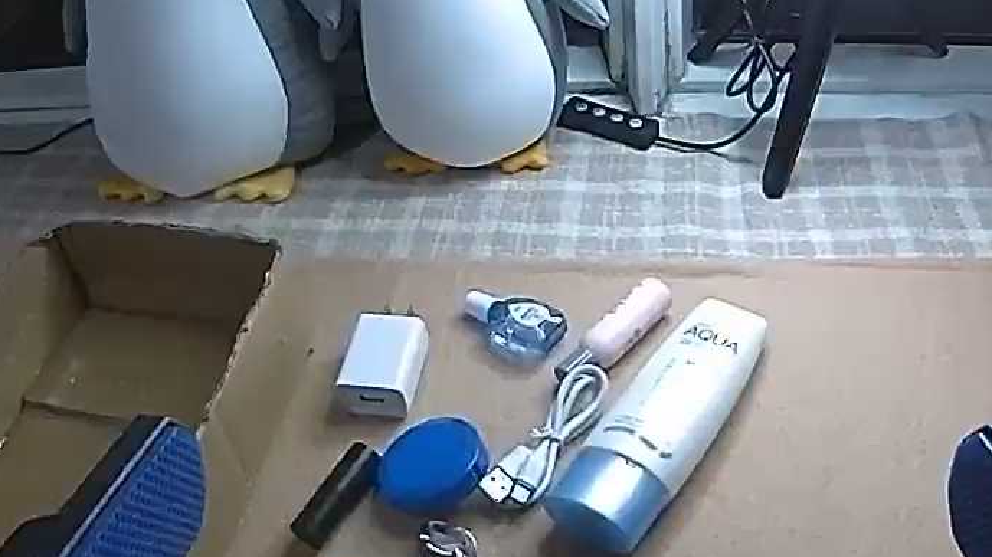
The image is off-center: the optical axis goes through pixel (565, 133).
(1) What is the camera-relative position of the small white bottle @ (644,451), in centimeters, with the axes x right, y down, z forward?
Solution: (2.9, 11.7, 35.3)
